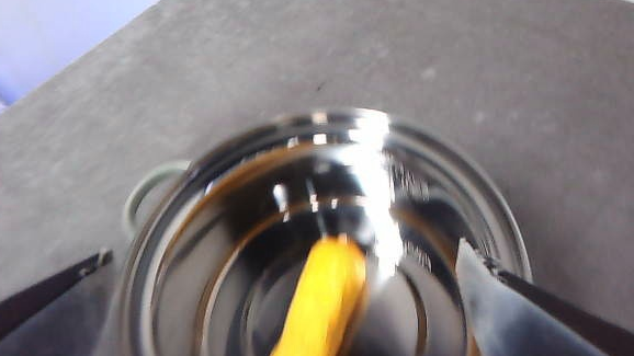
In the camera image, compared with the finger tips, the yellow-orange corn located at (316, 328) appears lower.
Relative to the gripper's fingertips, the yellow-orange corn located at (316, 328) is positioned 16 millimetres to the right, 135 millimetres down and 140 millimetres forward.
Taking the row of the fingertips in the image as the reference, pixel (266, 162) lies above it.
